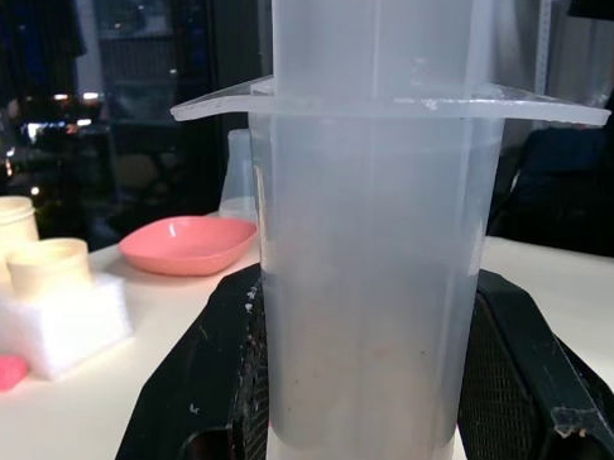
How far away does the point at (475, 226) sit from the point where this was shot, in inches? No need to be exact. It's about 3 inches away.
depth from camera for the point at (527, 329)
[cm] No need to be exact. Its depth is about 7 centimeters.
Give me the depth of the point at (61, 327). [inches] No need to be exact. About 15 inches.
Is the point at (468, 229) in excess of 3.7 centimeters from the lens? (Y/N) Y
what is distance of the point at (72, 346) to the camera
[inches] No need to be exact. 15 inches or so.
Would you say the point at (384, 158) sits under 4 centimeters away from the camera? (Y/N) N
